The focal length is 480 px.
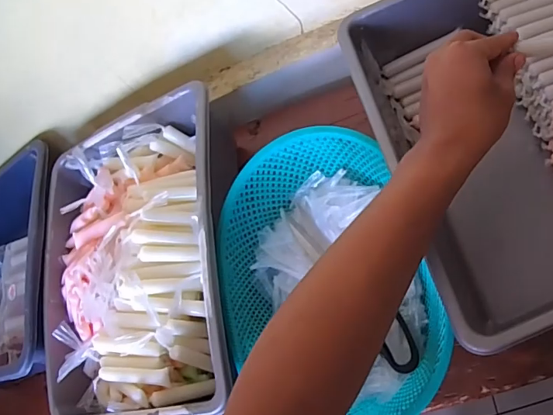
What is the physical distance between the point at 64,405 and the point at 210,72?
497 millimetres

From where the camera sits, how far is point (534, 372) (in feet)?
1.326

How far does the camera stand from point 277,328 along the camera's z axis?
30.8cm

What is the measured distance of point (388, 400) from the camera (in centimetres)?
41.5

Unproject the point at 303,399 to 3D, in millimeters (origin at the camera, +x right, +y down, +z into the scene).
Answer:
(12, 119, 283)

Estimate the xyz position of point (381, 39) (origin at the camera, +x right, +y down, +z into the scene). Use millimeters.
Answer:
(114, -197, 525)

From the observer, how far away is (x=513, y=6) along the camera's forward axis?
0.452m

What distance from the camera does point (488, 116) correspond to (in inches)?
13.11

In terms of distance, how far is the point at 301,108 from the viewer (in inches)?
26.19

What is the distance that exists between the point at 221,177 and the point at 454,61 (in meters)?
0.403

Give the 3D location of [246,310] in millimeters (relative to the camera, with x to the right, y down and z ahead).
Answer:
(-35, 107, 500)

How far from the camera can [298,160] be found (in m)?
0.526

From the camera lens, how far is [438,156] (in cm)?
32.8

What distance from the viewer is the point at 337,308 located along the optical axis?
0.299 metres
